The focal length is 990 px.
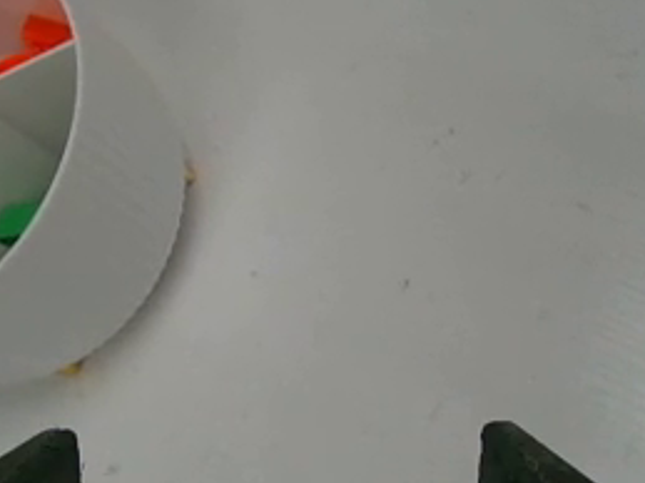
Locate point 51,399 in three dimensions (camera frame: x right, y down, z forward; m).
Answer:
(-0.108, 0.063, 0.385)

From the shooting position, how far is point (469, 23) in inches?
14.83

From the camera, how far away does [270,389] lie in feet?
1.17

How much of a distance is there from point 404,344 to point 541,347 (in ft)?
0.15

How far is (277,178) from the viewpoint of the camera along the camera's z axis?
0.38 m

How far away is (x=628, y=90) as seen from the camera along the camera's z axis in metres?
0.35

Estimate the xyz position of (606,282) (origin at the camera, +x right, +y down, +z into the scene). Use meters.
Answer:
(0.094, 0.014, 0.326)

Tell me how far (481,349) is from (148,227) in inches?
4.84

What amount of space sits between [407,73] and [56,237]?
149mm

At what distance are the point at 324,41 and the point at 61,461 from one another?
287 mm

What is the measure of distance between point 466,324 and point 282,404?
72 millimetres

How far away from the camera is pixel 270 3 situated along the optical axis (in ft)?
1.35

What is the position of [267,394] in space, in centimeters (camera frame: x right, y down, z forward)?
(-2.0, 5.6, 35.5)

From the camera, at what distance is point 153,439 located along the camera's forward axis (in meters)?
0.36

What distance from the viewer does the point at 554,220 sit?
1.115ft

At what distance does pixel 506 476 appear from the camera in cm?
12.4

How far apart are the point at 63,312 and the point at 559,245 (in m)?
0.17

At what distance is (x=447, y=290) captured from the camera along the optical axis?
344mm
